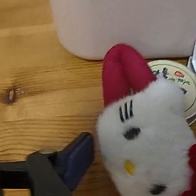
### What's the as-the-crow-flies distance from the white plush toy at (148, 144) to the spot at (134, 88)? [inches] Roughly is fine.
about 2 in

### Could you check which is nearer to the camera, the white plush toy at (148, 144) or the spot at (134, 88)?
the white plush toy at (148, 144)

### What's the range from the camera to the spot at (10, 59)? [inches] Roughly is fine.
about 9 in

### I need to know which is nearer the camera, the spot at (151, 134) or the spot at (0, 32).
the spot at (151, 134)

